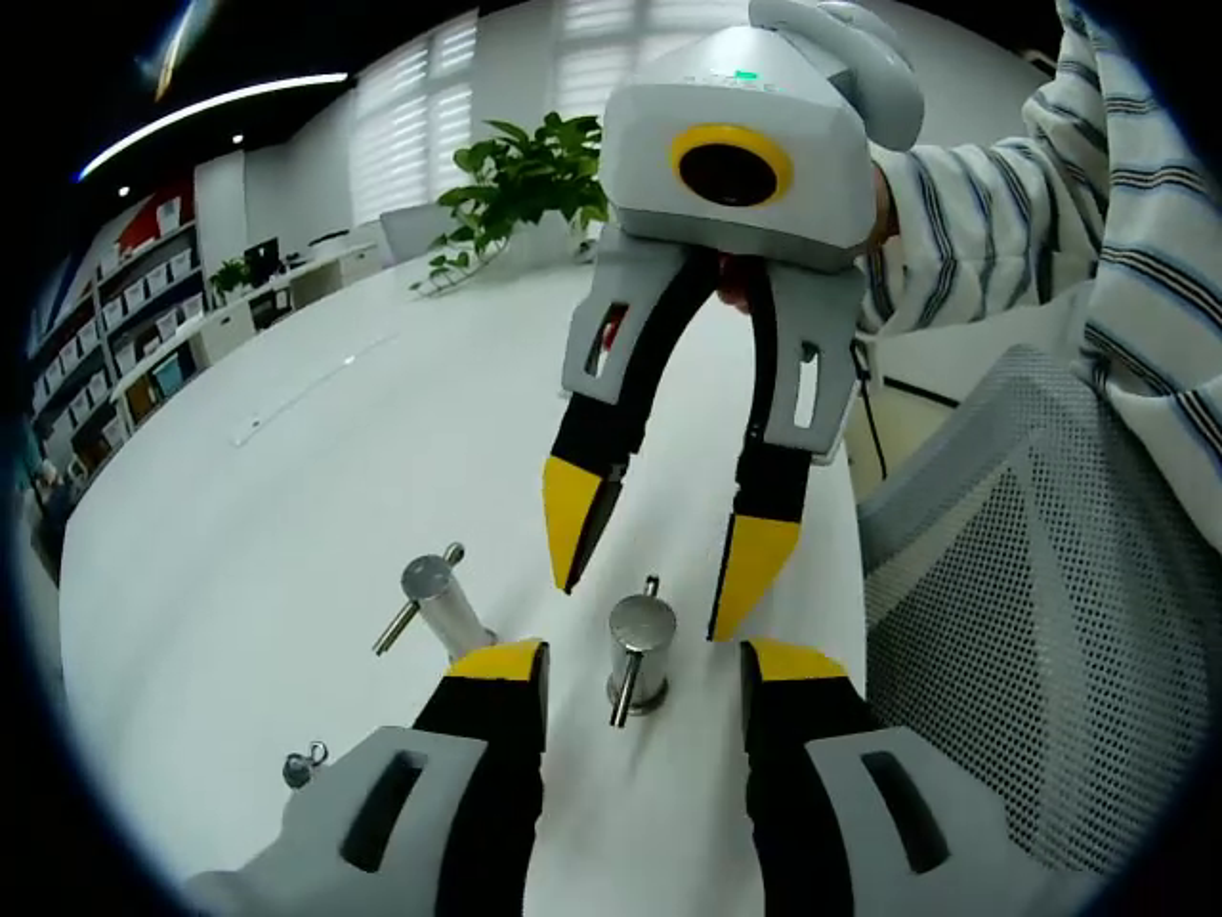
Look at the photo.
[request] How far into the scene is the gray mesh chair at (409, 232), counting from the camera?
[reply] Maybe 103.6 centimeters.
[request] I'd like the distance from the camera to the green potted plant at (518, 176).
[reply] Depth: 62.4 centimeters.
